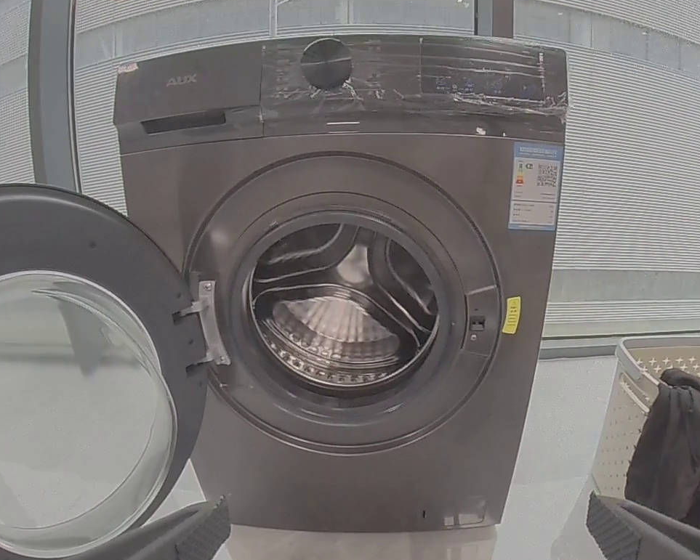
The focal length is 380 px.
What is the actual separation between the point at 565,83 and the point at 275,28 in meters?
1.000

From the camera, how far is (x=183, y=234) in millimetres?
499

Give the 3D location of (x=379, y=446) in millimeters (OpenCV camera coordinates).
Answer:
(44, 268, 573)

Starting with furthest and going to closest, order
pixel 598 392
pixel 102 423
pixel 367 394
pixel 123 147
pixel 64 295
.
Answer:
pixel 598 392 > pixel 367 394 > pixel 123 147 > pixel 102 423 > pixel 64 295

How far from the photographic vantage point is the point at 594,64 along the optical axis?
1.025 m

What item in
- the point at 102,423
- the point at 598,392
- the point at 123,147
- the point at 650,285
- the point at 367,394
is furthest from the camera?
the point at 650,285

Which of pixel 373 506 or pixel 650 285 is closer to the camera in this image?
pixel 373 506

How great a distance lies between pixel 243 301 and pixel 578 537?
768mm

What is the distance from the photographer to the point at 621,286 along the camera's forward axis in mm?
1258

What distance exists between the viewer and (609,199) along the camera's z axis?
116.3cm

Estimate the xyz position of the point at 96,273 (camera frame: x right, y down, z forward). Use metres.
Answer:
(-0.278, -0.011, 0.380)

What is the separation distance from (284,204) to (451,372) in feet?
1.079

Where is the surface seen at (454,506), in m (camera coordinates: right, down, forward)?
(0.186, 0.418, 0.605)

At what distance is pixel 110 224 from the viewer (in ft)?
1.270

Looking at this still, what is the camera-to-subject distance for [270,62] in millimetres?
421

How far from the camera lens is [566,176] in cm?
115.7

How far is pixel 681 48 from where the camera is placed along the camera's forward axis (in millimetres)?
949

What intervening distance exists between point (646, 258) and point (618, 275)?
14.0 centimetres

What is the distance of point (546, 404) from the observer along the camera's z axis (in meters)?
1.010

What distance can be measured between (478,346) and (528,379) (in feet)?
0.331

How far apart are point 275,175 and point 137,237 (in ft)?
0.588

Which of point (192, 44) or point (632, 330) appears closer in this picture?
point (192, 44)

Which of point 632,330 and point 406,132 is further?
point 632,330
